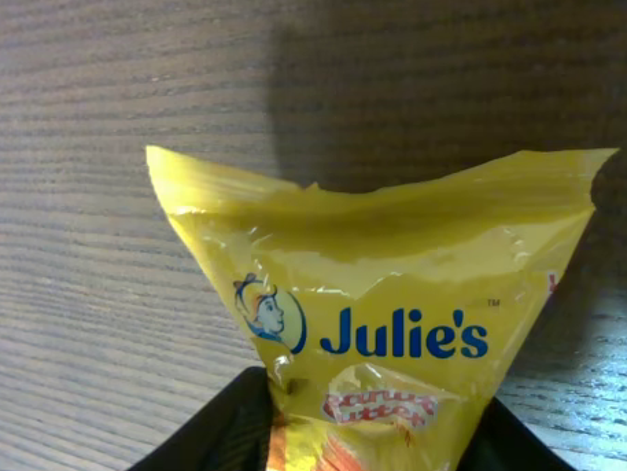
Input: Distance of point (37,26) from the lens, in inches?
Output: Approx. 4.4 in.
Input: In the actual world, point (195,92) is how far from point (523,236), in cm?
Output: Approx. 7.3 cm.
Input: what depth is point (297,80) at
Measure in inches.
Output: Approx. 3.4 in.
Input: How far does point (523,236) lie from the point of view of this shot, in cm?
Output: Approx. 6.4 cm.
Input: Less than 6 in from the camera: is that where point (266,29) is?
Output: Yes.
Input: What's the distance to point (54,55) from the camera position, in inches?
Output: Approx. 4.4 in.
